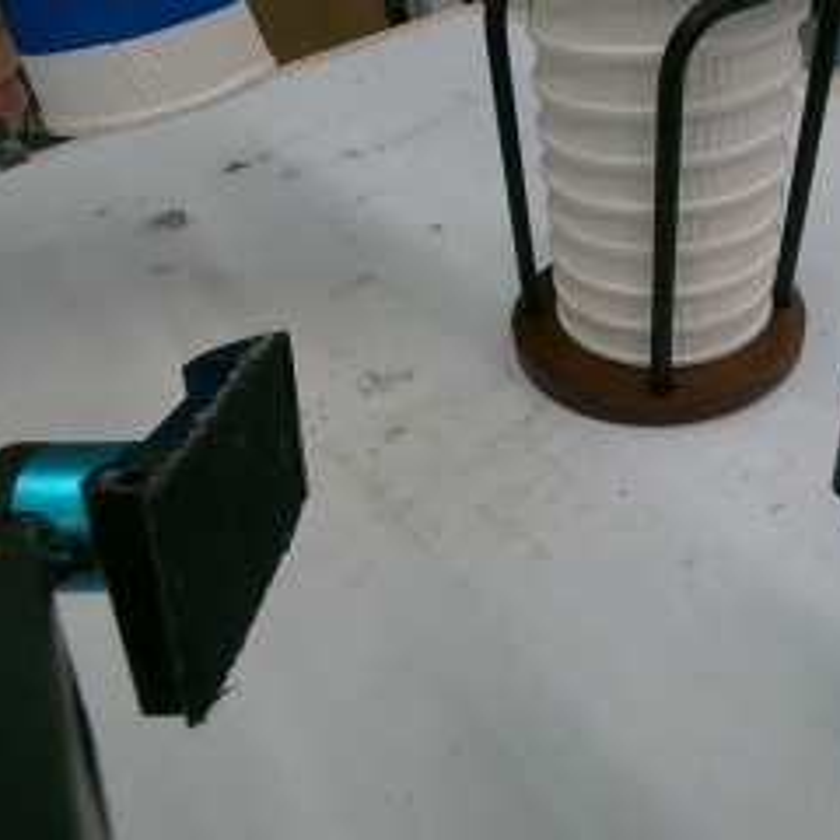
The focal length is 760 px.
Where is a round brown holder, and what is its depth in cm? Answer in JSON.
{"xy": [589, 383], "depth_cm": 25.5}
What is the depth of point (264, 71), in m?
0.248
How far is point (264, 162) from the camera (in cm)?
46.1
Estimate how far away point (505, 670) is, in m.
0.194
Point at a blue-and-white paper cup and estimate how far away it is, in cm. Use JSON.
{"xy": [127, 61], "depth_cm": 22.2}
